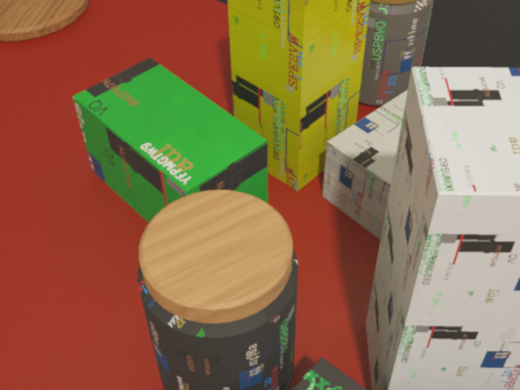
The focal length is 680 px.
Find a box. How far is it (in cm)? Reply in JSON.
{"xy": [166, 140], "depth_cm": 44.1}
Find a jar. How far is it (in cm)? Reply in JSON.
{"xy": [220, 292], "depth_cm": 30.4}
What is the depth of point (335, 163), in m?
0.473
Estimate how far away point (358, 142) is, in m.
0.465
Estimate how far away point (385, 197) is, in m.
0.448
